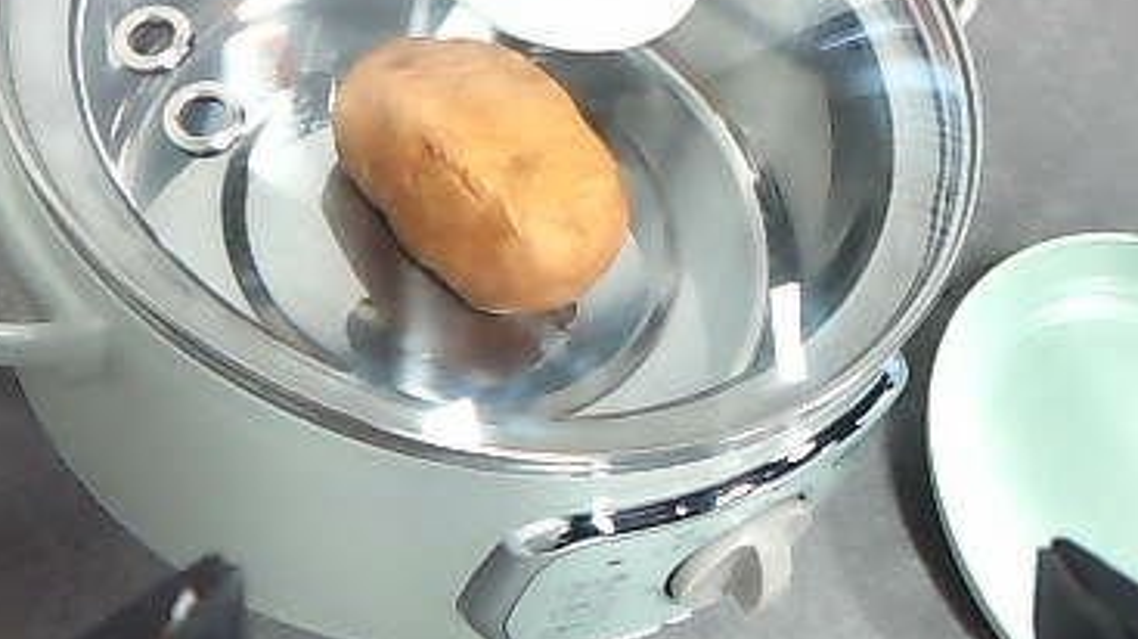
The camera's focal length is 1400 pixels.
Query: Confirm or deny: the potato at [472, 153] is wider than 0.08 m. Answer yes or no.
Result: No
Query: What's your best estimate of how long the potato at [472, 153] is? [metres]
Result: 0.088 m
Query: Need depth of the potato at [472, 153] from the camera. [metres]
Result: 0.370 m
